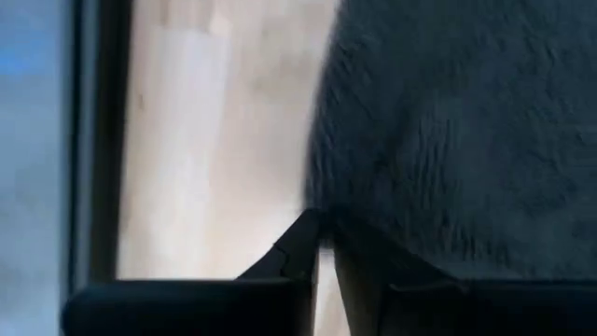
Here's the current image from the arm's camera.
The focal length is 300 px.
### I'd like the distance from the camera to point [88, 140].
6.3 in.

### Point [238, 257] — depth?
6.2 in.

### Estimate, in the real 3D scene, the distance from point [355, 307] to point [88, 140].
6.4 in.

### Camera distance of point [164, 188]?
6.5 in.

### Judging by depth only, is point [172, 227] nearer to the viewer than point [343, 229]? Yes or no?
No.

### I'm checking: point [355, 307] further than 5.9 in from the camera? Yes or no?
No.

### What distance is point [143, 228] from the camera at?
6.8 in.

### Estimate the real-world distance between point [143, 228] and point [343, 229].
5.4 in.

